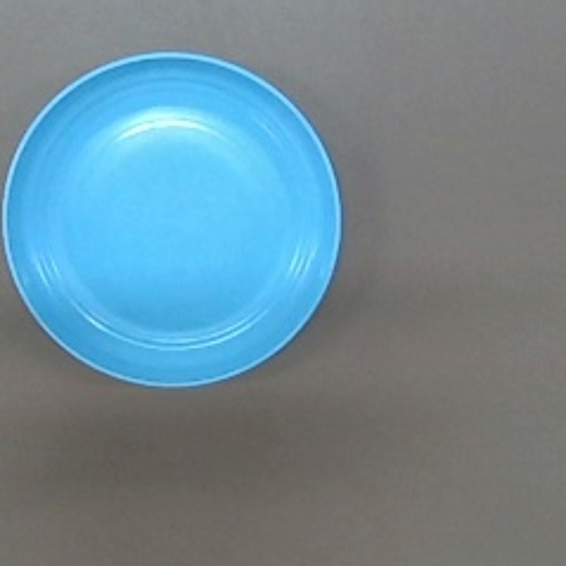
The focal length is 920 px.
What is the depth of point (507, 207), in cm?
55.9
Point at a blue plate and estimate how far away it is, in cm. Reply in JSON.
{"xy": [171, 219], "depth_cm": 55.2}
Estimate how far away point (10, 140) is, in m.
0.551
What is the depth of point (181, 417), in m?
0.582
